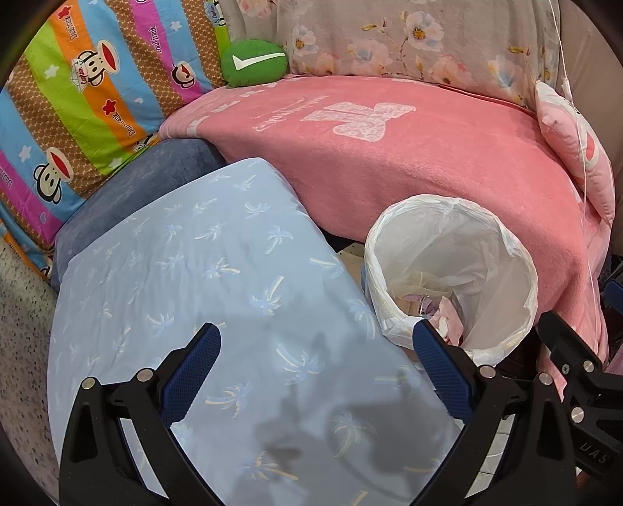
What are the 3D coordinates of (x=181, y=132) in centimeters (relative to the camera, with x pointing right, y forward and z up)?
(-53.7, 74.6, 48.2)

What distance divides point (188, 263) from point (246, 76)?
1.11m

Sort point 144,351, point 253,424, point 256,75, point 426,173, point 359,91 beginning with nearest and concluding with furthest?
1. point 253,424
2. point 144,351
3. point 426,173
4. point 359,91
5. point 256,75

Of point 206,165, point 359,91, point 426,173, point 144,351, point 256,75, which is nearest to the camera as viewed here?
point 144,351

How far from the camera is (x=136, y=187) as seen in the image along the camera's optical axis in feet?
1.93

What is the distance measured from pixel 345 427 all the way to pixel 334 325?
108 millimetres

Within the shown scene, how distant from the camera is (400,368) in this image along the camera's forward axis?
8.13 inches

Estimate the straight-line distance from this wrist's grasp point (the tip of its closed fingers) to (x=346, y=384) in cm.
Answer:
12.0

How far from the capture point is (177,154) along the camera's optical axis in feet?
2.21

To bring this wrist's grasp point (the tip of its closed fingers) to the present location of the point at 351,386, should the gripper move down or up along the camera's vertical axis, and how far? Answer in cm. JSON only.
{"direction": "down", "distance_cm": 9.2}

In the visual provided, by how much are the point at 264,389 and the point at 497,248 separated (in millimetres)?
376

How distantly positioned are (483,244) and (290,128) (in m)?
0.46

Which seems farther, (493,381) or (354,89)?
(354,89)

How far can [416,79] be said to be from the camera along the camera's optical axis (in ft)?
2.39

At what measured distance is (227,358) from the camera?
234mm

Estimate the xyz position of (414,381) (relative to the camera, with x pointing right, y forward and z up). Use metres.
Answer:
(0.095, 0.196, -0.123)

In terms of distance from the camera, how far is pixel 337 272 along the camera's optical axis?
289 millimetres

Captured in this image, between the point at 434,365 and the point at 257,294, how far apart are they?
23.3cm

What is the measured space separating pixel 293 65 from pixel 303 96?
54.7 cm

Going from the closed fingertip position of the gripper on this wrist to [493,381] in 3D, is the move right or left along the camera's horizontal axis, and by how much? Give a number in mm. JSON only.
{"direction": "right", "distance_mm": 61}

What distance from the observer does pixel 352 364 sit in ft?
0.71

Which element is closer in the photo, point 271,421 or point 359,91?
point 271,421

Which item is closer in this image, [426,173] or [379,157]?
[426,173]

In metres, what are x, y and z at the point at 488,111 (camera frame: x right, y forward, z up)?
(0.540, 0.504, 0.451)

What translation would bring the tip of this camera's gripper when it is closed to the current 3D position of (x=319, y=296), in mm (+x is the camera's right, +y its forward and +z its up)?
(3, 140, -13)

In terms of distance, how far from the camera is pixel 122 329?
10.38 inches

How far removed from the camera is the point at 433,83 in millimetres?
696
